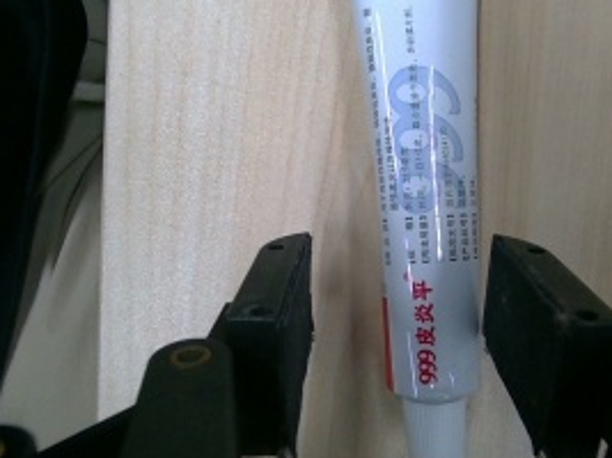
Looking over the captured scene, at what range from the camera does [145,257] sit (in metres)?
0.13

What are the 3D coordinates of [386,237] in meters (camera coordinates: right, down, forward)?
(0.018, 0.002, 0.112)

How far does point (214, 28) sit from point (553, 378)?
0.355ft

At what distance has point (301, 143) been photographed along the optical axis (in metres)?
0.13

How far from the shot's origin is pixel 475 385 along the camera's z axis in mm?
108

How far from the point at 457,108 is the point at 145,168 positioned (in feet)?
0.25

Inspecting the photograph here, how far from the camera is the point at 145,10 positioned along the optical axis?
0.13 m

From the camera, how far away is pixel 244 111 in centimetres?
12.6

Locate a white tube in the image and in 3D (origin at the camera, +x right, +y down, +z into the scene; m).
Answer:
(427, 179), at (0.027, -0.011, 0.107)

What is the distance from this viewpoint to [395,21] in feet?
0.36

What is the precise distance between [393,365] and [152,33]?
0.325ft

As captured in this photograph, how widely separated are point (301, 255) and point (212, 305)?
0.148ft

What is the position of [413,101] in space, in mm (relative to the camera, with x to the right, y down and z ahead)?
(24, -28, 109)

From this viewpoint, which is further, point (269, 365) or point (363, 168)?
point (363, 168)

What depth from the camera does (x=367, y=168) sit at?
4.92 inches

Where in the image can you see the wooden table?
[209,133]

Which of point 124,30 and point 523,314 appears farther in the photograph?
point 124,30

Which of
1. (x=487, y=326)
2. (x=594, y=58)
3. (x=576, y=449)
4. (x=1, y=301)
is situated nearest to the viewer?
(x=576, y=449)

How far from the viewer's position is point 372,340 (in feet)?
0.42
